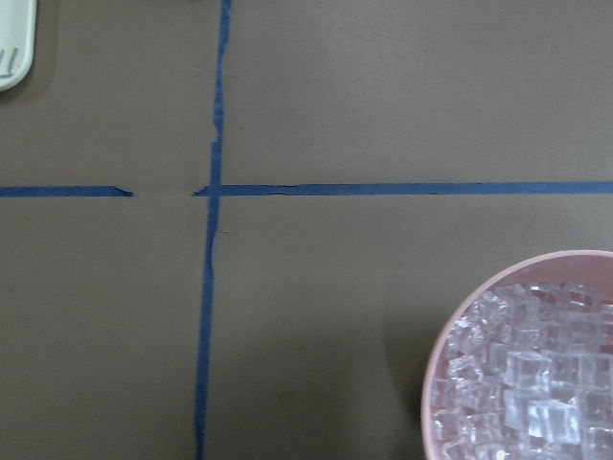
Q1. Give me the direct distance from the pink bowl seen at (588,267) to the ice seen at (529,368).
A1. about 7.8 cm

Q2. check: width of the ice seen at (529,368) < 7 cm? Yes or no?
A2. yes

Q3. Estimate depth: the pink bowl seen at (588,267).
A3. about 29.1 cm

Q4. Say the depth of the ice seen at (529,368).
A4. about 30.1 cm

